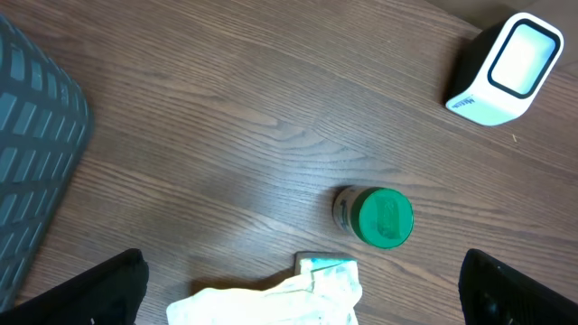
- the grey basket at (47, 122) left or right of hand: left
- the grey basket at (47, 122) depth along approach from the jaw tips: 5.9 inches
